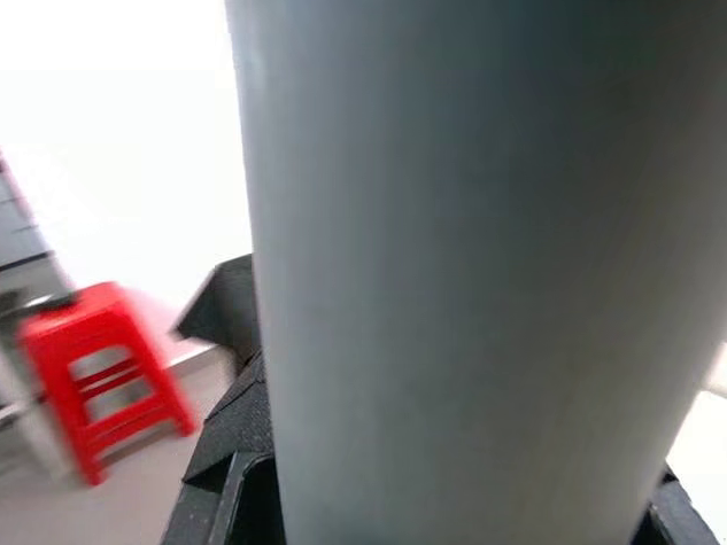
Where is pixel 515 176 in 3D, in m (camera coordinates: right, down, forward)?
(0.013, -0.008, 0.040)

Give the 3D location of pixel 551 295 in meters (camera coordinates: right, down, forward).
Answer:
(0.017, 0.002, 0.044)

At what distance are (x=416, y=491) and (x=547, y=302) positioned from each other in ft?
0.091

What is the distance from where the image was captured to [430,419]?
5.2 centimetres

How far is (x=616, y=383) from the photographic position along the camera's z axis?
0.163 feet

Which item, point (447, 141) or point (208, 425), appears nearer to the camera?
point (447, 141)

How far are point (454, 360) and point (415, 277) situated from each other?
0.010m

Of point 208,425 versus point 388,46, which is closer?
point 388,46

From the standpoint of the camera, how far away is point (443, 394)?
0.165 feet

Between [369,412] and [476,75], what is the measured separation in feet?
0.116

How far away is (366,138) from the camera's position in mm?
41

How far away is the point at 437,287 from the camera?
0.045 metres

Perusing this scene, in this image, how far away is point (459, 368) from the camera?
0.160 ft

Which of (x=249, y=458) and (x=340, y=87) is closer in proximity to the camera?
(x=340, y=87)

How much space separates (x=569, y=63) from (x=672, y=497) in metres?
0.061

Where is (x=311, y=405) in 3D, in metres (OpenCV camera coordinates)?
(-0.006, 0.015, 0.056)

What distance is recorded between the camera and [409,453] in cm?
5.4

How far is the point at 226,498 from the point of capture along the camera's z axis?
62 millimetres

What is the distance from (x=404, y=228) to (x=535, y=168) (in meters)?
0.012

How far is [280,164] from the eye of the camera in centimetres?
4.6
